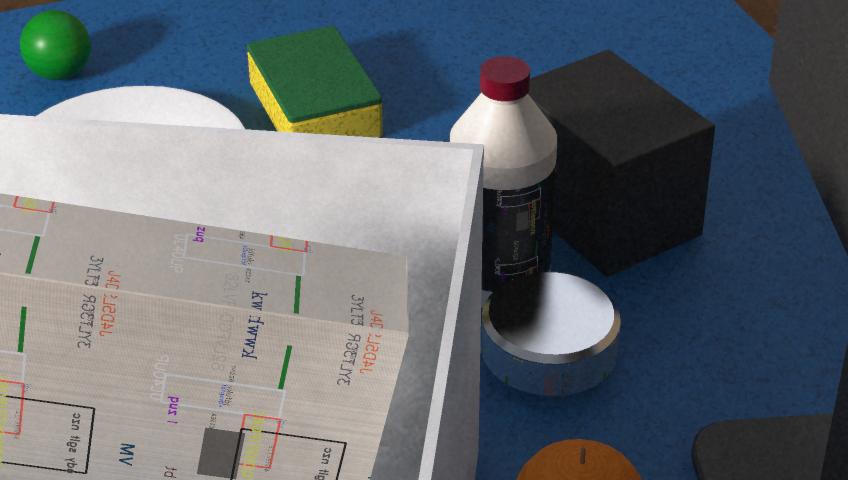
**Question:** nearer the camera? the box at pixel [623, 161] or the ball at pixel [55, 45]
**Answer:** The box

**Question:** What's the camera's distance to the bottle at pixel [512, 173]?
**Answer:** 40.0 inches

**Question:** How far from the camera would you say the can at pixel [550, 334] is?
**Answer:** 39.8 inches

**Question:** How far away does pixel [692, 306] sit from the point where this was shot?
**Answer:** 42.7 inches

